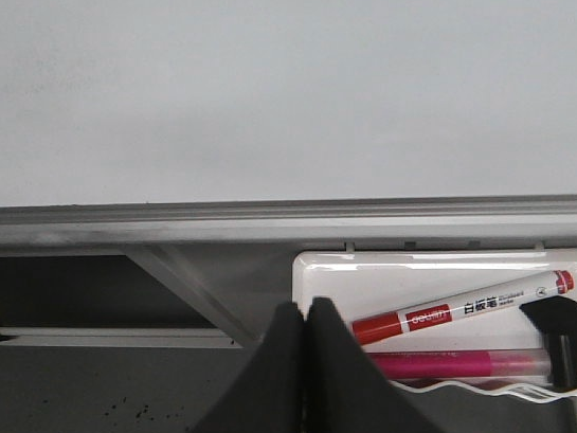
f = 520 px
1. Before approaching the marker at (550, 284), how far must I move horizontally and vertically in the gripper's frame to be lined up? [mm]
In the tool frame, pointing the fingers straight at the marker at (550, 284) calls for a shift of 157 mm to the right and 97 mm down.
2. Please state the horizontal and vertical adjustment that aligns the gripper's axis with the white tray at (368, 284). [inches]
Shift 1.7 in to the right and 4.2 in down.
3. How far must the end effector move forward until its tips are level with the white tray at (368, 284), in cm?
That'd be 21.1 cm.
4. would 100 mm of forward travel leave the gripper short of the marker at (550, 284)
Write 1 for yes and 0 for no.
1
